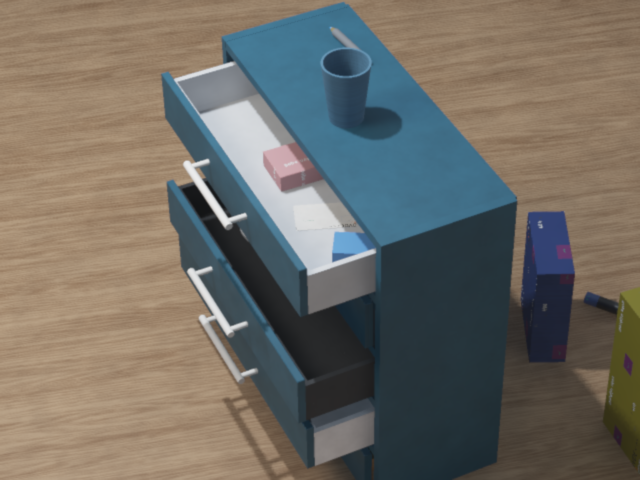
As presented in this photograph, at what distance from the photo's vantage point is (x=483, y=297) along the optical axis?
2487 millimetres

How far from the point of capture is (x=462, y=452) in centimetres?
269.2

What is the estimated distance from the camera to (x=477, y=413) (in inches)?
104.26

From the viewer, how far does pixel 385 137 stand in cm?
250.0

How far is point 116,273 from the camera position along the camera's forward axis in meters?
3.082

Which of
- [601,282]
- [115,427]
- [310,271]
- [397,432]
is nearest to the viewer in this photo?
[310,271]

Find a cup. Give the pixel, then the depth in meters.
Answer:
(346, 85), 2.454 meters

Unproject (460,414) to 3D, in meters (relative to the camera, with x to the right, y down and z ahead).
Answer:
(0.208, 0.259, 2.631)

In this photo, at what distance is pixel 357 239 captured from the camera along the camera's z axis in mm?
2427

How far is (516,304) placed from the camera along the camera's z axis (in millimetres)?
3010

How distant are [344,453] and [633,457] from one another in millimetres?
464

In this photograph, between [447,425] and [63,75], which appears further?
[63,75]

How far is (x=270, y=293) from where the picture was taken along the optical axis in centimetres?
271.2

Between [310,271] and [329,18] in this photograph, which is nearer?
[310,271]

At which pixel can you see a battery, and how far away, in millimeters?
[601, 302], 2984 millimeters

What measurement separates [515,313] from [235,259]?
1.711 feet

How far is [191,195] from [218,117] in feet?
0.550

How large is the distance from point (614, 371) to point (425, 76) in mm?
972

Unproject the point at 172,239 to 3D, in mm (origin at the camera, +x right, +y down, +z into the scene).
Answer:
(-262, -1, 3146)
